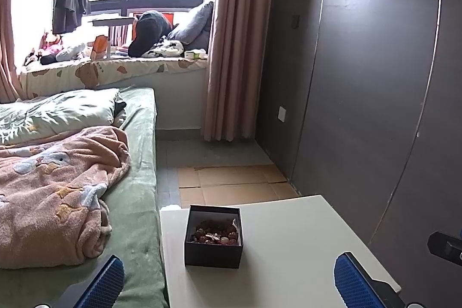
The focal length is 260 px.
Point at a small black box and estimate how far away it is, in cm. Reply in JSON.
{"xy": [197, 254], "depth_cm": 46.8}
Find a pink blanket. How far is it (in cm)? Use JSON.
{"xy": [21, 206], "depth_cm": 43.6}
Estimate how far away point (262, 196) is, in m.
1.53
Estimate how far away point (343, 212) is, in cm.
114.5
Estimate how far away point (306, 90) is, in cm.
140.5
